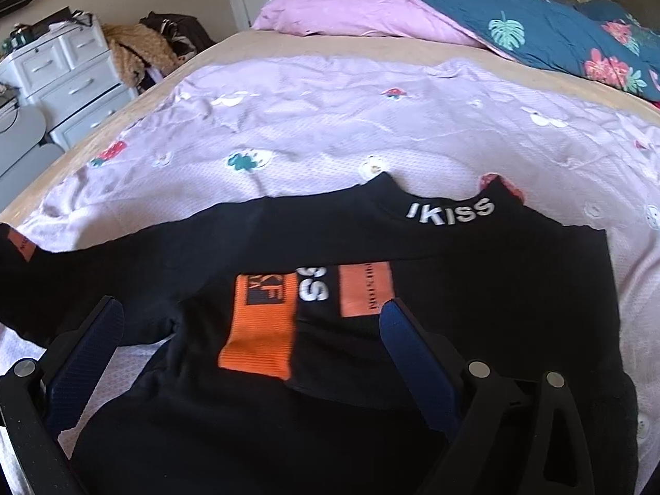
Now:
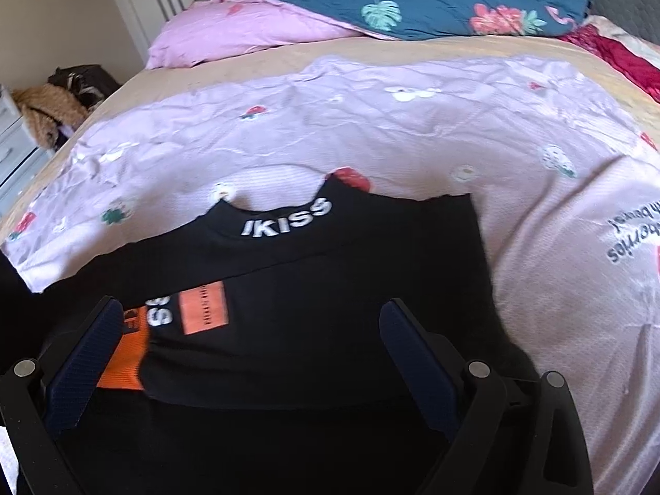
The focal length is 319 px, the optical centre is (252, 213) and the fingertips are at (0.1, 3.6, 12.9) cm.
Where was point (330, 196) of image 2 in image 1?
[493, 198]
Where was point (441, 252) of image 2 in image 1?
[585, 279]
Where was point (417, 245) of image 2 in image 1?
[567, 267]
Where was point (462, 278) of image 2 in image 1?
[600, 308]
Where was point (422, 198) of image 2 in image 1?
[566, 223]
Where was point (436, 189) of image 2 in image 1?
[575, 219]
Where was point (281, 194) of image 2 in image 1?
[437, 184]
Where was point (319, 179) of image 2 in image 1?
[478, 179]
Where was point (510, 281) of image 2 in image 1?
[623, 320]
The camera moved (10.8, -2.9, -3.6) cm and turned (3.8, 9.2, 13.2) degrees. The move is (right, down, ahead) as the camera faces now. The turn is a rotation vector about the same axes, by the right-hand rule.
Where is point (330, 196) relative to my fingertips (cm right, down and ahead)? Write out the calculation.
Same point in image 1: (493, 198)
Lens distortion: too large to triangulate
Depth ≈ 31.9 cm
Right of the camera ≈ 8.0 cm
Down from the camera ≈ -1.7 cm
Offset = (right, down, depth) − fingertips = (8.0, -1.7, 31.9) − (0.1, 3.6, 12.9) = (7.9, -5.3, 19.0) cm
Between the fingers? no
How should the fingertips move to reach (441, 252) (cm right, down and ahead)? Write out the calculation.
Same point in image 1: (585, 279)
Lens distortion: too large to triangulate
Depth ≈ 22.9 cm
Right of the camera ≈ 15.6 cm
Down from the camera ≈ 3.2 cm
Offset = (right, down, depth) − fingertips = (15.6, 3.2, 22.9) − (0.1, 3.6, 12.9) = (15.5, -0.4, 10.0) cm
Between the fingers? no
